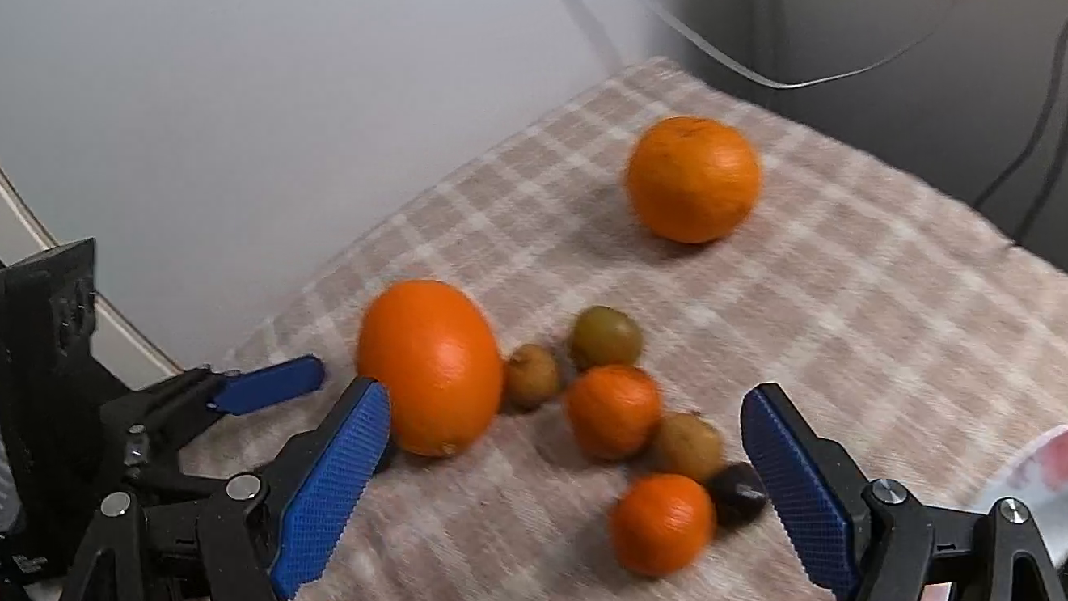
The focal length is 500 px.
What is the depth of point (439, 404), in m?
0.177
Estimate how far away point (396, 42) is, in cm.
28.7
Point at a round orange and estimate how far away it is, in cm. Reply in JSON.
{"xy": [426, 341], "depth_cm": 18.3}
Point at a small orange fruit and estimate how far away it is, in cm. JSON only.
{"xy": [664, 524], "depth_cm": 14.1}
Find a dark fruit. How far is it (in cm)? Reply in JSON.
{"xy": [736, 491], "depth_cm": 15.3}
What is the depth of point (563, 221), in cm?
29.6
